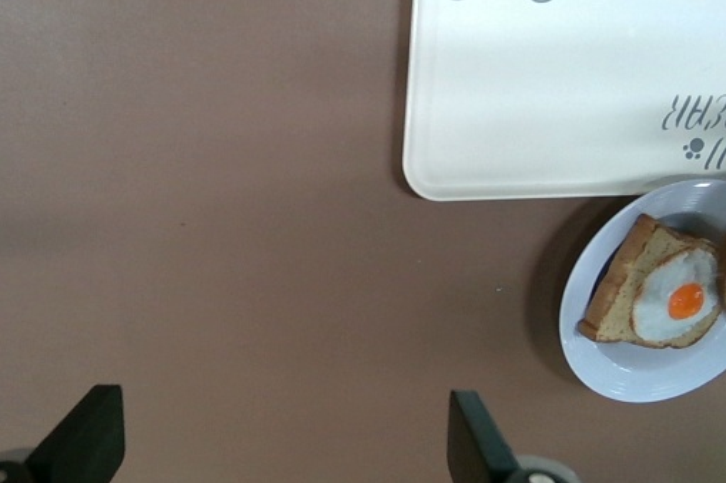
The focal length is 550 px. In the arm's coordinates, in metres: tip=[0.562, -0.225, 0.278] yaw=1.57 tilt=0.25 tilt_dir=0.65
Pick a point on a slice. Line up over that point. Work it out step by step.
Slice: pixel (678, 260)
Spot straight below the gripper: (253, 189)
Gap right in the picture ≈ 0.351 m
Gap up in the picture ≈ -0.073 m
Picture right, in the arm's axes = (cos(yaw), sin(yaw)) = (cos(1.57), sin(1.57)) = (0.001, 1.000)
Picture up, in the arm's axes = (-sin(yaw), cos(yaw)) = (-1.000, 0.001)
Move = gap right × picture right + gap up × picture up = 0.351 × (0.001, 1.000) + (-0.073) × (-1.000, 0.001) = (0.073, 0.351) m
Target = tip + move = (0.562, -0.225) + (0.073, 0.351) = (0.635, 0.126) m
Length of the move = √(0.073² + 0.351²) = 0.359 m
Lined up already (within 0.02 m)? 0.359 ≥ 0.02, so no
